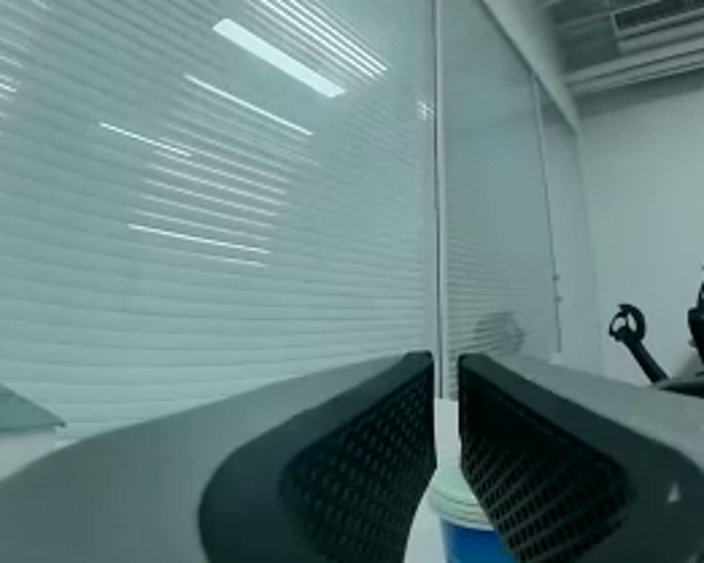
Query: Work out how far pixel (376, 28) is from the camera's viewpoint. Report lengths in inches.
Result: I'd say 36.3 inches.
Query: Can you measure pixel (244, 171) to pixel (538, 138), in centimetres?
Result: About 174.5 centimetres apart.
